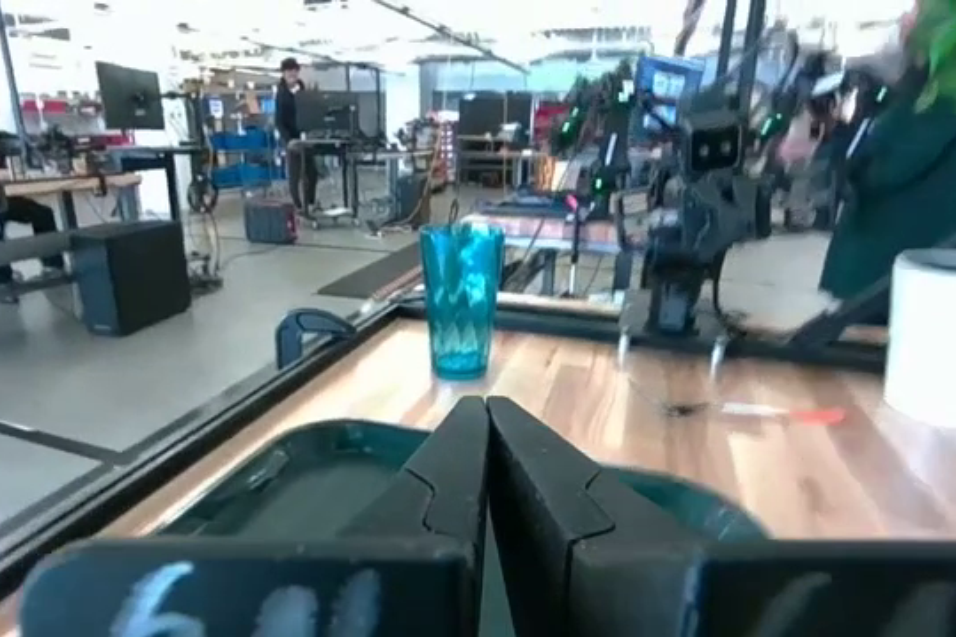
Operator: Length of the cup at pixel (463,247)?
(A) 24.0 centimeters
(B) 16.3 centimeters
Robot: (B) 16.3 centimeters
